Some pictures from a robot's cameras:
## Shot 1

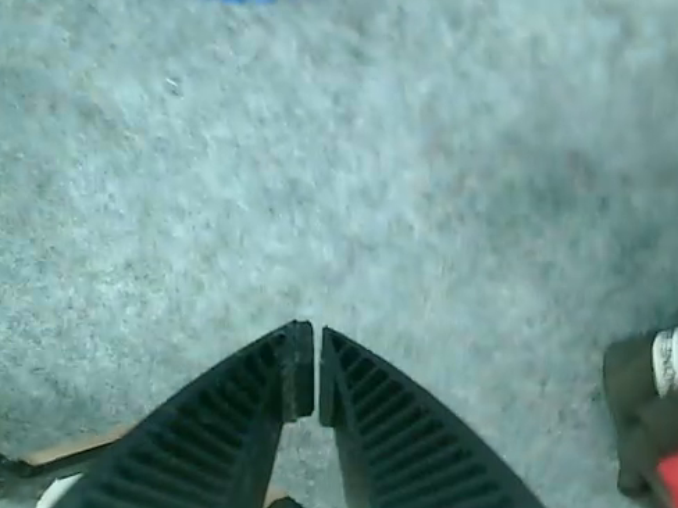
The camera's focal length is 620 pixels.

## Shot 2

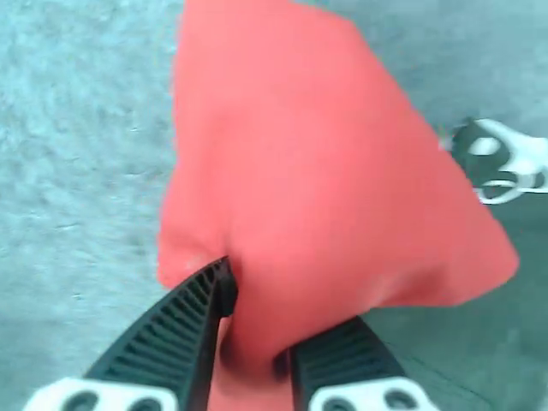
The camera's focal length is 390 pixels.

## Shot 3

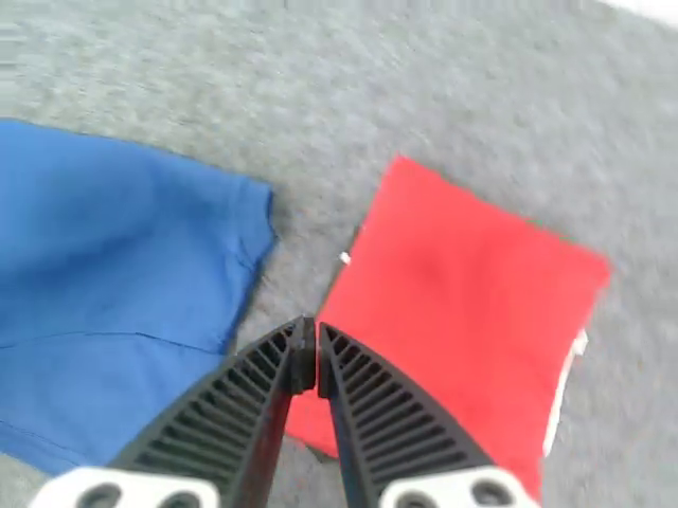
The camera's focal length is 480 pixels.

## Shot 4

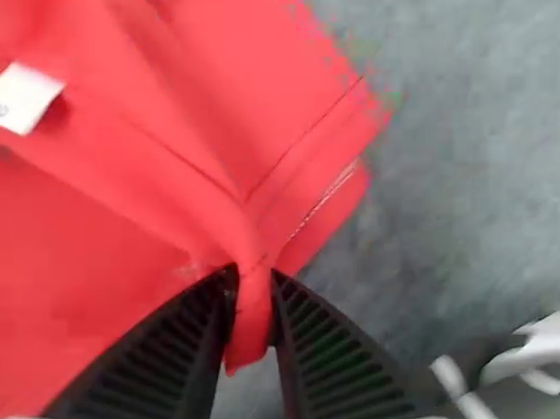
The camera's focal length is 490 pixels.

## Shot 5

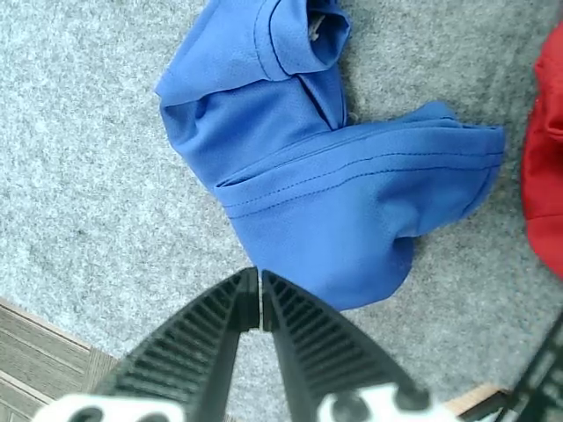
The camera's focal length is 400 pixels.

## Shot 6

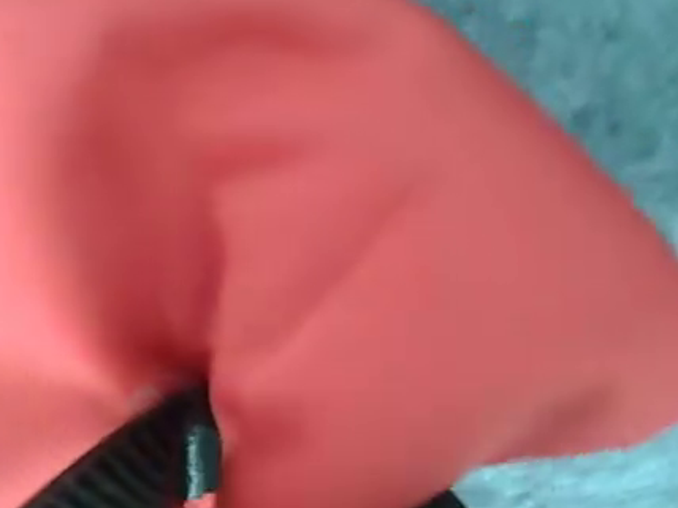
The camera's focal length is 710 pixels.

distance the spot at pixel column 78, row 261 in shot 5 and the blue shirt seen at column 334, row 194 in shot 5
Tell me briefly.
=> Roughly 20.1 centimetres in a straight line.
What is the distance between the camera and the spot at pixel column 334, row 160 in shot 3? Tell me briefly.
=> Maybe 34.5 centimetres.
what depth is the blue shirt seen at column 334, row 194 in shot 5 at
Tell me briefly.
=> 18.3 centimetres, roughly.
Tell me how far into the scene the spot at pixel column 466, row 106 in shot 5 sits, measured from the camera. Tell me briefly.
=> The camera is 20.6 centimetres from the spot at pixel column 466, row 106 in shot 5.
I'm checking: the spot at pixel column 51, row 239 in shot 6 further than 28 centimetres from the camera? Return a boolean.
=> false
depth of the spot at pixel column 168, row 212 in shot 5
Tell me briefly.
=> It's 26.0 centimetres away.
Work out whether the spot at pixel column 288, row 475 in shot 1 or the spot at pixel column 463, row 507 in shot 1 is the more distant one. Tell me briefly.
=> The spot at pixel column 288, row 475 in shot 1, by depth.
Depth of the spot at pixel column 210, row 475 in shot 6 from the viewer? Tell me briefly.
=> The depth is 11.4 centimetres.
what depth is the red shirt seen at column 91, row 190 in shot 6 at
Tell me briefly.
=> The depth is 11.4 centimetres.
